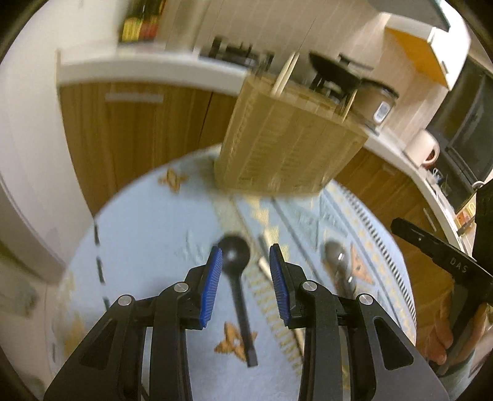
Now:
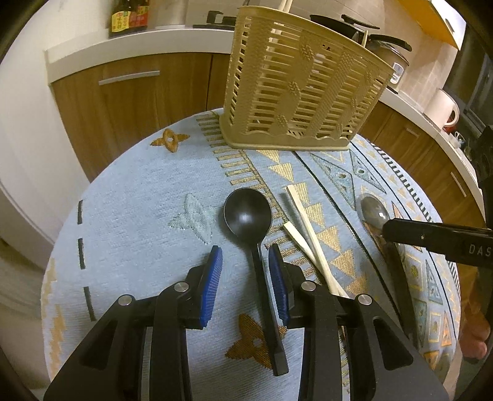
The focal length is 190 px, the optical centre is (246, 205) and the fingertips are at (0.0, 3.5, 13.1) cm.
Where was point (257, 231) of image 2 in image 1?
[239, 265]
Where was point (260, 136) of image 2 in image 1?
[248, 184]
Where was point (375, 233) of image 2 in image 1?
[332, 271]
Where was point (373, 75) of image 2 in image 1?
[350, 140]
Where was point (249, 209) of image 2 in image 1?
[234, 249]
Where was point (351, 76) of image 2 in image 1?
[330, 142]
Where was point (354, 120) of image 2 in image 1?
[328, 173]
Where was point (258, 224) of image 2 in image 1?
[240, 260]
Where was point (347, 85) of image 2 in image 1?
[326, 149]
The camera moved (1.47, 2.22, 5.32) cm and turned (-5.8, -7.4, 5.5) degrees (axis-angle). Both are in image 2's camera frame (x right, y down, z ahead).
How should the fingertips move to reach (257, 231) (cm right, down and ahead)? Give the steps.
Same point in image 1: (239, 265)
Lens distortion: too large to triangulate
Depth by eye: about 14.0 cm
Right of the camera = (x - centre x) * depth / focal length = (257 - 246) * 14.0 / 190 = 0.8 cm
Down from the camera = (y - centre y) * depth / focal length = (231 - 205) * 14.0 / 190 = 1.9 cm
From the fingertips = (right, down, depth) - fingertips = (0.8, 1.9, 14.0) - (0.0, 3.5, 13.1) = (0.8, -1.6, 0.9) cm
Between the fingers? maybe
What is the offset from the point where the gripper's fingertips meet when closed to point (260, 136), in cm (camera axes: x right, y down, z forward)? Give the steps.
Same point in image 1: (248, 184)
Lens distortion: too large to triangulate
Depth by eye: about 19.3 cm
Right of the camera: about 1.5 cm
Down from the camera: about -7.4 cm
From the fingertips = (right, down, depth) - fingertips = (1.5, -7.4, 19.3) - (0.0, 3.5, 13.1) = (1.5, -10.9, 6.2) cm
Between the fingers? no
